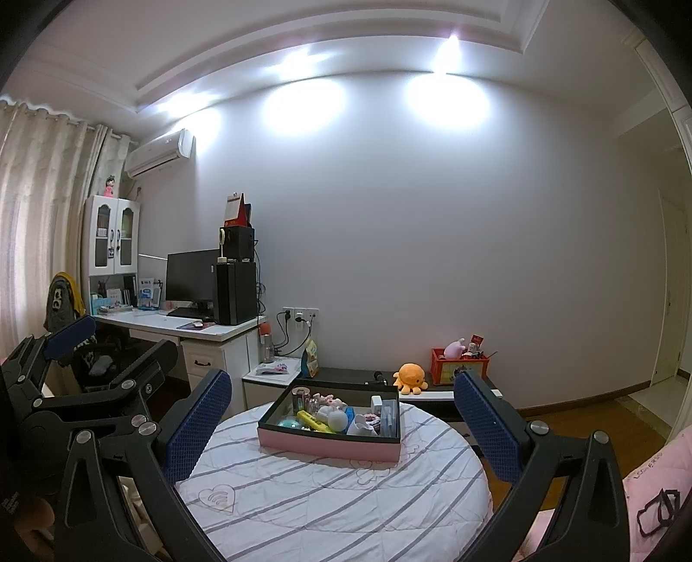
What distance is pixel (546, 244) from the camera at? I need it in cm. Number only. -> 139.1
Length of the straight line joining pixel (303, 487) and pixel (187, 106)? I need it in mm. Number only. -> 2750
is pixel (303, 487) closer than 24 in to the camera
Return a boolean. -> True
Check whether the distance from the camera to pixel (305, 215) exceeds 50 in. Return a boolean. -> True
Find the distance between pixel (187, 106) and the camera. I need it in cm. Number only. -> 165.1
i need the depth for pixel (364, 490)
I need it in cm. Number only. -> 34.9
